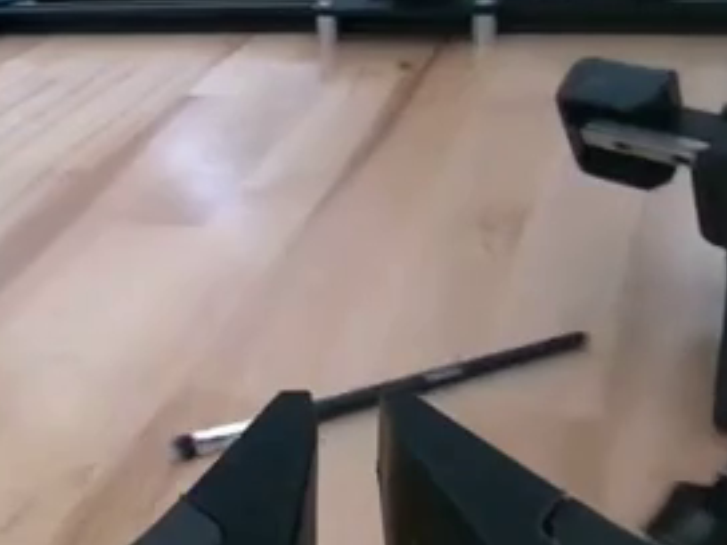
Distance of the spot at (x=498, y=500) from the lens in cm? A rough figure will do. Answer in a sentence.
Relative to the camera, the spot at (x=498, y=500) sits at a depth of 8 cm.
The spot at (x=121, y=41) is less than 200 cm from camera, true? Reply YES or NO.
YES
Checking: how far is the spot at (x=94, y=14) from the spot at (x=110, y=41) in cm? A rough figure will do. Answer in a sentence.
The actual distance between the spot at (x=94, y=14) and the spot at (x=110, y=41) is close to 5 cm.
please estimate depth for the spot at (x=300, y=455)
Give it in cm. A rough figure will do. Answer in a sentence.
In camera coordinates, the spot at (x=300, y=455) has a depth of 8 cm.
Give the depth of the spot at (x=110, y=41) relative to the camera. Give it in cm. A rough figure will do. Answer in a sentence.
The photo places the spot at (x=110, y=41) at a depth of 64 cm.
How far into the scene is the spot at (x=94, y=14), counting from the camera in cm? A rough figure will do. Answer in a sentence.
The spot at (x=94, y=14) is at a depth of 67 cm.
I'd like to know which is nearer the camera: the spot at (x=164, y=54) or the spot at (x=541, y=447). Answer in a sentence.
Between the spot at (x=164, y=54) and the spot at (x=541, y=447), the one closer to the camera is the spot at (x=541, y=447).
Estimate how far the spot at (x=121, y=41) lies from the spot at (x=164, y=54) in the physical scene. Give it in cm. A rough figure will do. Answer in a sentence.
The direct distance between the spot at (x=164, y=54) and the spot at (x=121, y=41) works out to 6 cm.
